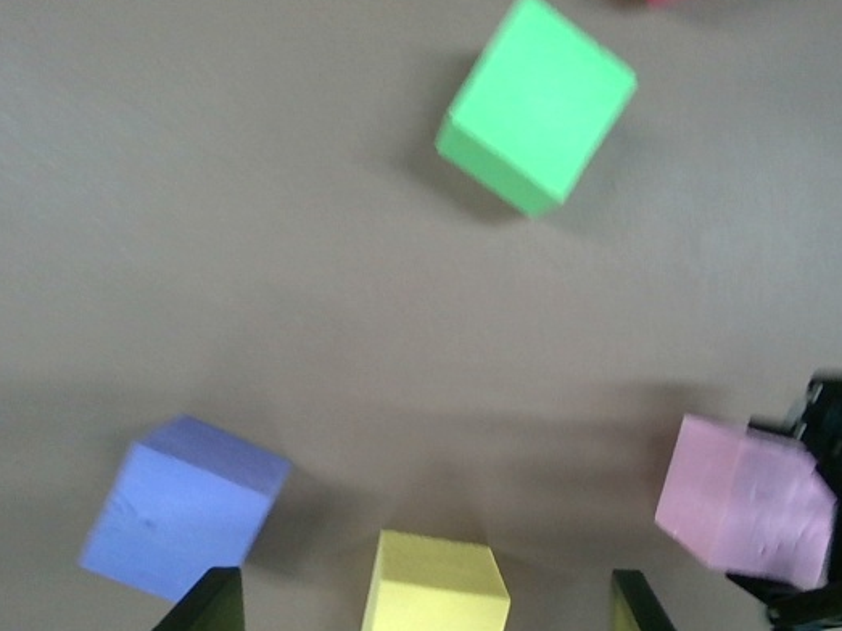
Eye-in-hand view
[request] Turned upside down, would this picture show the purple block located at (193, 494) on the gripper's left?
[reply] no
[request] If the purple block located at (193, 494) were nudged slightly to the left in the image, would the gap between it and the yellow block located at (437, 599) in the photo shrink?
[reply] no
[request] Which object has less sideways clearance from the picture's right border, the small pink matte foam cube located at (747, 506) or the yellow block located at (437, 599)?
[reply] the small pink matte foam cube
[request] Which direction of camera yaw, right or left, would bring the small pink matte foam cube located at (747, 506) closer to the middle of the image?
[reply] right
